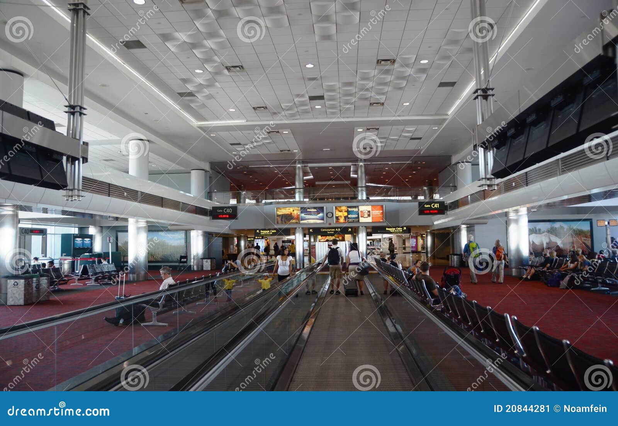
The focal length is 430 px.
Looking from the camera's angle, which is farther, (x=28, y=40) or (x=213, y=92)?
(x=213, y=92)

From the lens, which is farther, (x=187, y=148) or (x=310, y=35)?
(x=187, y=148)

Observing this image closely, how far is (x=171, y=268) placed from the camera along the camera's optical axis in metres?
28.5

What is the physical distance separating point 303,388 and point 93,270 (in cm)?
1683

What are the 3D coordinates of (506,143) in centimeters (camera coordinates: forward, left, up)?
(710, -323, 113)

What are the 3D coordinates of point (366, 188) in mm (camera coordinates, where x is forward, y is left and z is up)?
(25938, -3422, 1440)

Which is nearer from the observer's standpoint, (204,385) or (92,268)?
(204,385)

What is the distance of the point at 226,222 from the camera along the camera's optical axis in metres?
27.1

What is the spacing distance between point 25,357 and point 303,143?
60.5 ft

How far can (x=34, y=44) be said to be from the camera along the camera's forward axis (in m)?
9.98

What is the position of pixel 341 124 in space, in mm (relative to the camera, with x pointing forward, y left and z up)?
(18266, -1355, 3708)

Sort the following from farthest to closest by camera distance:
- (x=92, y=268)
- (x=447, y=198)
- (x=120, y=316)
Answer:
(x=447, y=198) > (x=92, y=268) > (x=120, y=316)

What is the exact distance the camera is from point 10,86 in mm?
10680

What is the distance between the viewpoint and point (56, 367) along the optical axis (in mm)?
3662

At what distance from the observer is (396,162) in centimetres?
2753

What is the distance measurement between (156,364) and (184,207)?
2023 centimetres

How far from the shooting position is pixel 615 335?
711cm

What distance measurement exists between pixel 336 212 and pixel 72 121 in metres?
19.2

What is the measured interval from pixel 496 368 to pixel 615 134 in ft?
30.4

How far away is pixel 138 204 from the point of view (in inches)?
688

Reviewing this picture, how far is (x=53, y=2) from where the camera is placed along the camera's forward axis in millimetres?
8758

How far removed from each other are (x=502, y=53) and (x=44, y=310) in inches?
537

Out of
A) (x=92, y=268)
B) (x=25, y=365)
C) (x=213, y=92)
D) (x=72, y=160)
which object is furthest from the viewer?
(x=92, y=268)
